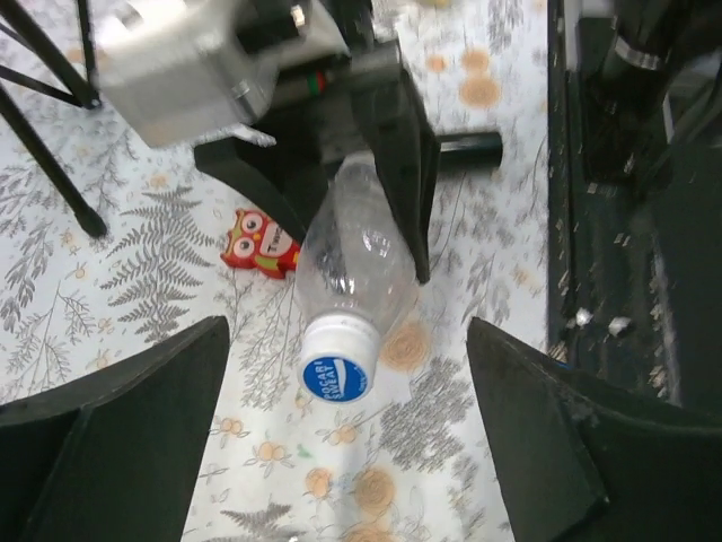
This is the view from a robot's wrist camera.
Width-wise, the cap at pixel x=342, y=343 comes in at 1 inch.
Of the cap at pixel x=342, y=343 and the red owl block at pixel x=260, y=243, the more distant from the viewpoint is the red owl block.
